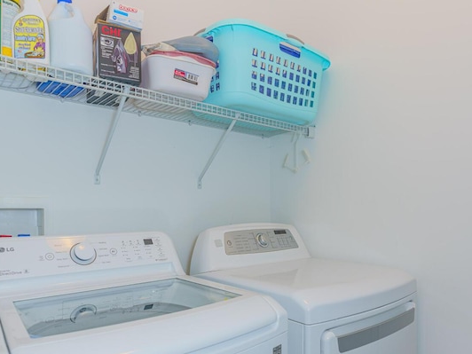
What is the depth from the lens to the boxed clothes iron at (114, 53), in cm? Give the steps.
Edge pixels: (117, 24), (117, 82)
Real size across the view ≈ 20.2 cm
Size in the image = 82 − 24 = 58 px
Focal length ≈ 380 px
Distance = focal length × real size ÷ size in the image = 380 × 20.2 ÷ 58 = 132.3 cm
